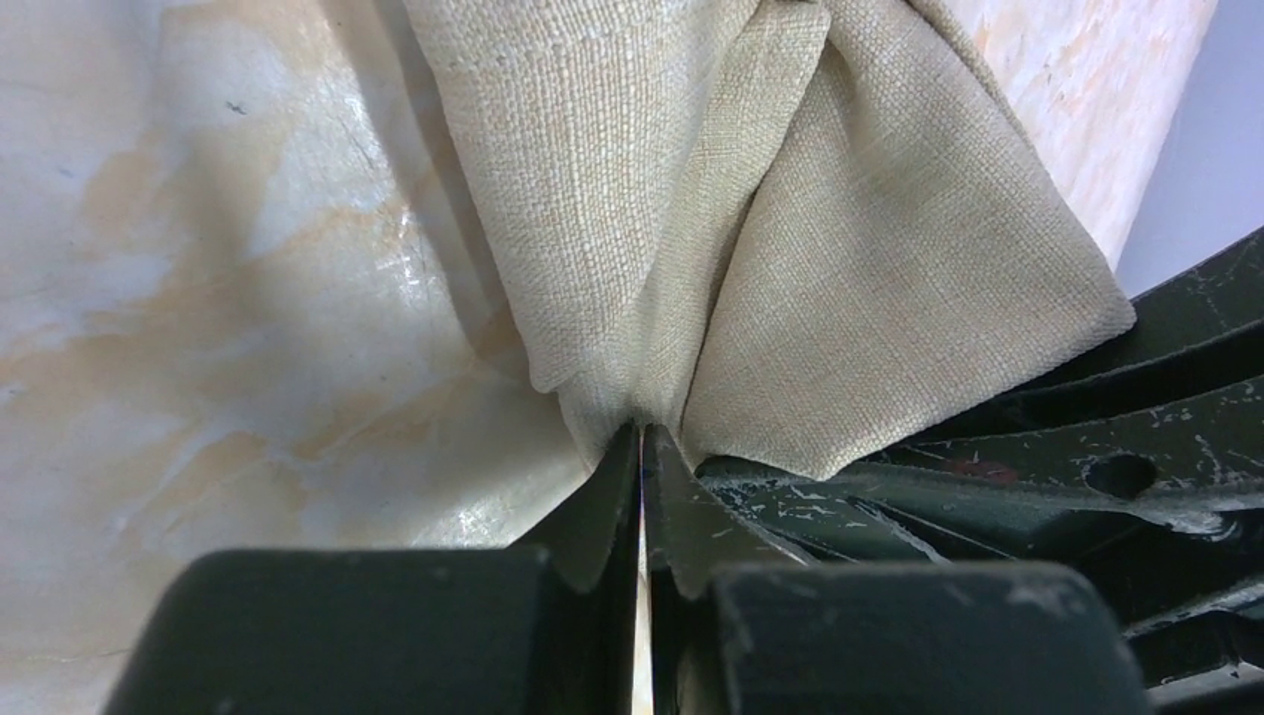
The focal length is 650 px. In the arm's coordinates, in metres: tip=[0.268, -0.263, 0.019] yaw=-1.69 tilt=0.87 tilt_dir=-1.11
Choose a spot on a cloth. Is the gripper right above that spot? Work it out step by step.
Cloth: at (801, 264)
Where the gripper would land: (623, 430)
Error right in the picture ≈ 0.026 m
Error up in the picture ≈ 0.041 m
Picture right, in the arm's axes = (cos(yaw), sin(yaw)) = (cos(-1.69), sin(-1.69)) = (-0.119, -0.993)
Picture up, in the arm's axes = (-sin(yaw), cos(yaw)) = (0.993, -0.119)
Move = error right × picture right + error up × picture up = 0.026 × (-0.119, -0.993) + 0.041 × (0.993, -0.119) = (0.038, -0.031) m
Goal = tip + move = (0.268, -0.263) + (0.038, -0.031) = (0.306, -0.294) m
Length of the move = √(0.038² + (-0.031)²) = 0.049 m
Lined up (within 0.02 m)? 0.049 ≥ 0.02, so no
